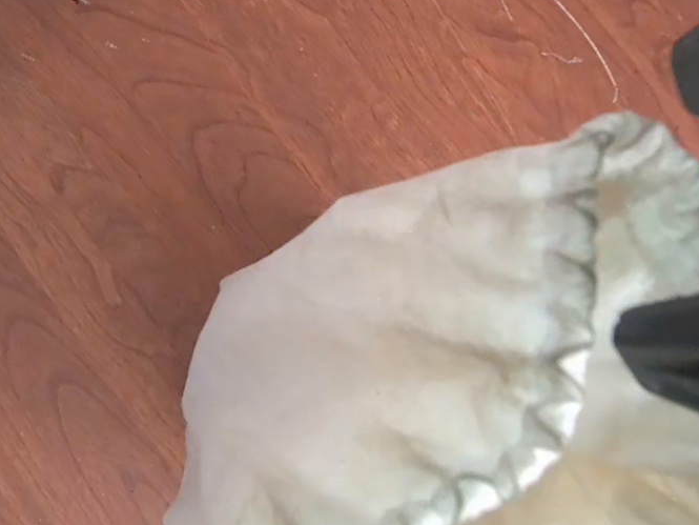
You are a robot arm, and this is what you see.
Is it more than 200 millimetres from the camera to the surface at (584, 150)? no
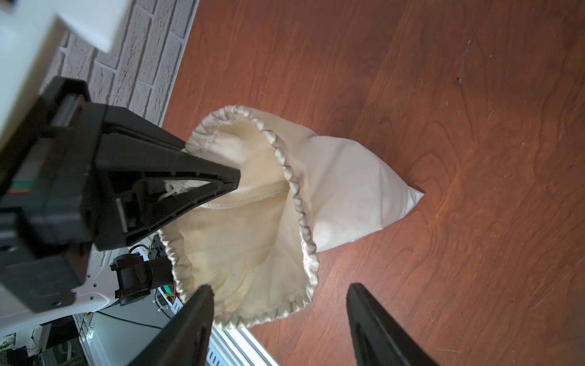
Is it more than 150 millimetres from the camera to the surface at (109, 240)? no
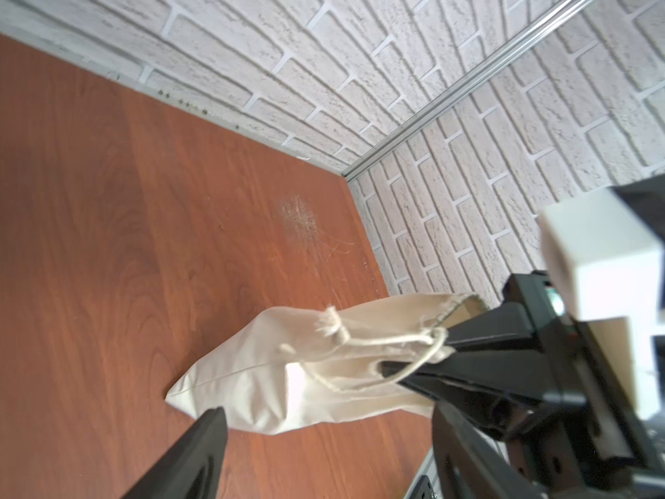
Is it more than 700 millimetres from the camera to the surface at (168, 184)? no
